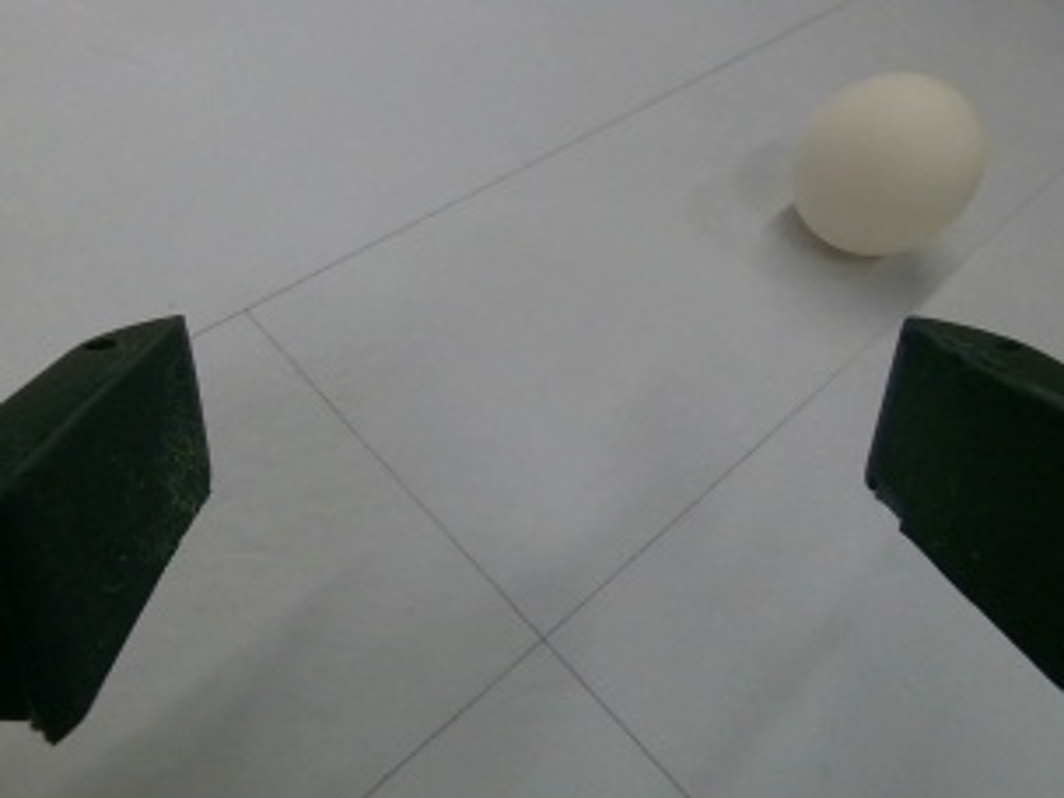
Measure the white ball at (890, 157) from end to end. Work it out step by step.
Actual size ≈ 3.8 cm
Opposite edges: (890, 75), (890, 253)
Size in the image = 253 − 75 = 178 px
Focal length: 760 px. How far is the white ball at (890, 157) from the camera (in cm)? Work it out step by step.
Depth = focal length × actual size / size in the image = 760 × 3.8 / 178 = 16.2 cm
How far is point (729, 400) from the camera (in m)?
0.158
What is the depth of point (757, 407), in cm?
15.7
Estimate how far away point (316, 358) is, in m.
0.155
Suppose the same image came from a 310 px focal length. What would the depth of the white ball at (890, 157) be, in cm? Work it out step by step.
Depth = focal length × actual size / size in the image = 310 × 3.8 / 178 = 6.6 cm
